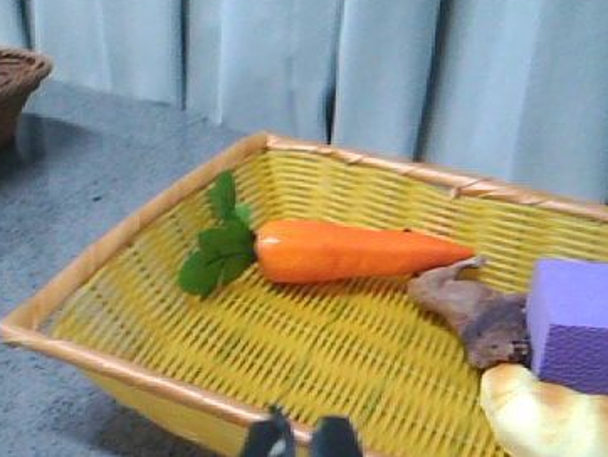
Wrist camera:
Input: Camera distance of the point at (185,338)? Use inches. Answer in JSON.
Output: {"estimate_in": 18.4}
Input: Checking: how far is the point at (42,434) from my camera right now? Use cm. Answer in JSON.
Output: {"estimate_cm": 40.6}
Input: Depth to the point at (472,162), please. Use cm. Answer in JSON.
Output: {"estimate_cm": 71.4}
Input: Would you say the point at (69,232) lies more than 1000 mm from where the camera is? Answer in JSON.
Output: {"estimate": false}
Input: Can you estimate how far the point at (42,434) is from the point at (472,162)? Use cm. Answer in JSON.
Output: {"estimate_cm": 44.3}
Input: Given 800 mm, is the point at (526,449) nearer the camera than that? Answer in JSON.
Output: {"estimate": true}
